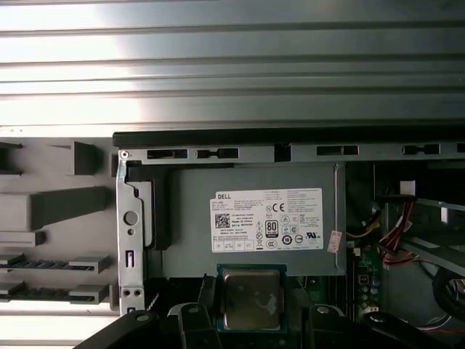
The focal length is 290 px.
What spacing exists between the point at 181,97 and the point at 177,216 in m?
0.203

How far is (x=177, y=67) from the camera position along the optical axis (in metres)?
0.357

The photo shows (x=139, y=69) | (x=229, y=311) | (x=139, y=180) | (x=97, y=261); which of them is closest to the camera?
(x=229, y=311)

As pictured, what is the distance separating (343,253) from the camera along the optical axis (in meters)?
0.199

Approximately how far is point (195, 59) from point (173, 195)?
0.222 metres

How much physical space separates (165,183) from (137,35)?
25.6 centimetres

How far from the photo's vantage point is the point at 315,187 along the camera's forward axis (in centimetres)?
19.8

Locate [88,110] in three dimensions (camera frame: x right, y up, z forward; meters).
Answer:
(-0.183, 0.086, 0.362)

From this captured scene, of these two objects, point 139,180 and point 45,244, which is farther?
point 45,244

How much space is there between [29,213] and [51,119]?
19.3cm

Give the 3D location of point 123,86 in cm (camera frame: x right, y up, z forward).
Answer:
(-13.8, 11.6, 35.9)

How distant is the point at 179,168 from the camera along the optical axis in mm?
198

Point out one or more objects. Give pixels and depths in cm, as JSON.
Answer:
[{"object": "grey power supply", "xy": [254, 218], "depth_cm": 20.0}, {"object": "cpu", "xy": [251, 299], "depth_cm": 15.0}]

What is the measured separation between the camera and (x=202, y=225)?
0.660 ft

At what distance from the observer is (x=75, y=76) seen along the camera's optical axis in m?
0.361

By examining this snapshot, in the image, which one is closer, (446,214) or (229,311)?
(229,311)

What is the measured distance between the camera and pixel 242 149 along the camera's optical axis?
0.190 metres

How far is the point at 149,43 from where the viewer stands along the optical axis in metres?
0.357
